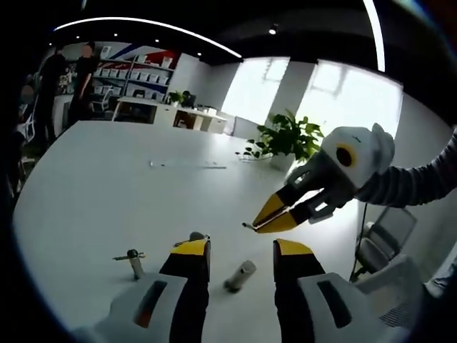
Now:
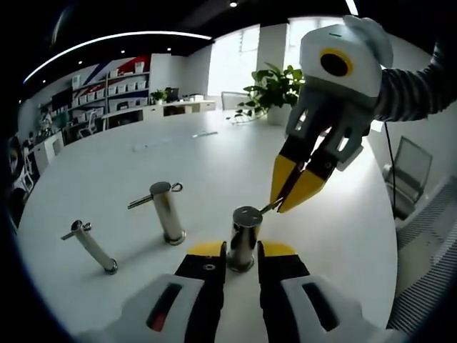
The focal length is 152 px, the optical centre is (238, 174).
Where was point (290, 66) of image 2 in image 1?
[306, 118]
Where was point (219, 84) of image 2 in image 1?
[235, 106]
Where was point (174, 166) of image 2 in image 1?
[187, 197]
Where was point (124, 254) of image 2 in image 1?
[148, 267]
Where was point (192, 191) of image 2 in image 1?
[202, 227]
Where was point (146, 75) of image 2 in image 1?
[170, 72]
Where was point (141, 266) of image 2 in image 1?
hidden
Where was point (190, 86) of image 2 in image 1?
[207, 97]
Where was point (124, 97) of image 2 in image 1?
[143, 86]
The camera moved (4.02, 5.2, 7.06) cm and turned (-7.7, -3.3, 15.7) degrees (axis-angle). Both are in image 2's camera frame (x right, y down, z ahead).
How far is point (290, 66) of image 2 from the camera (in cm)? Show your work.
In image 1: (306, 118)
Lens distortion: too large to triangulate
Estimated depth ≈ 63.2 cm
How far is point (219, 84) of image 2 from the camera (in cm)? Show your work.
In image 1: (235, 106)
Lens distortion: too large to triangulate
Estimated depth ≈ 349.0 cm
